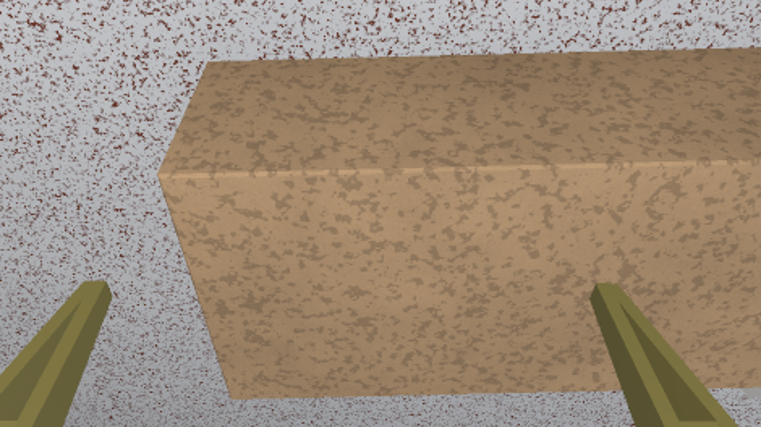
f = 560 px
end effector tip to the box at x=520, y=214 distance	0.06 m.
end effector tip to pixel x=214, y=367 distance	0.23 m.
